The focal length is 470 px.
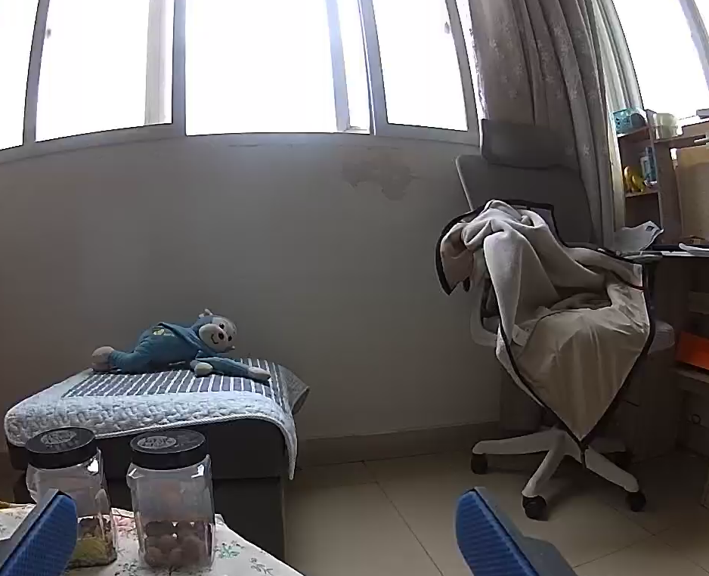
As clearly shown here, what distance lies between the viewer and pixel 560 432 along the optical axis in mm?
1251

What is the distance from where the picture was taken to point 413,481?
129.6 centimetres

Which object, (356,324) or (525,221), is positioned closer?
(525,221)

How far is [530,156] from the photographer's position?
1493 mm

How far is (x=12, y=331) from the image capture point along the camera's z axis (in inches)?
45.96

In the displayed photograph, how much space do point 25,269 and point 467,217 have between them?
1340 millimetres

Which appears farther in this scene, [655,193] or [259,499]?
[655,193]

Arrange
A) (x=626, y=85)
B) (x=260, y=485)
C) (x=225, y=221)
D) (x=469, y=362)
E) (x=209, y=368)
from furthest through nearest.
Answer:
(x=626, y=85)
(x=469, y=362)
(x=225, y=221)
(x=209, y=368)
(x=260, y=485)

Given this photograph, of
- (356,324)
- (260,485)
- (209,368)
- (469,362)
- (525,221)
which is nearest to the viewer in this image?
(260,485)

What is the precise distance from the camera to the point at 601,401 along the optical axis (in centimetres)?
92.7

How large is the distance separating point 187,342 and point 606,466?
3.895 ft

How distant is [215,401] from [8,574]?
76.7cm

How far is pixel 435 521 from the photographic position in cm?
105.4

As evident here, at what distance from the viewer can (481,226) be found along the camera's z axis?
1.213 m

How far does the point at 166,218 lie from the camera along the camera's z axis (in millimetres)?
1306

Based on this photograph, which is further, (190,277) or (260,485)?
(190,277)

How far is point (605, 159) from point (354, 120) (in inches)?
35.26

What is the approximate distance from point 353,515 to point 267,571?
2.146 feet

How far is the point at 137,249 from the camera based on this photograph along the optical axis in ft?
4.206

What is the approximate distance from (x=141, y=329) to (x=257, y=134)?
69.9cm

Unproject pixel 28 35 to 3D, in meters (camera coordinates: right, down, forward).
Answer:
(-1.074, -0.975, 1.183)

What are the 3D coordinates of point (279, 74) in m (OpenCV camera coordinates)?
(-0.222, -0.729, 1.451)

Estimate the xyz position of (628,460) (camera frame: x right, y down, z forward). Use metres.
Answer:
(0.955, 0.522, 1.304)
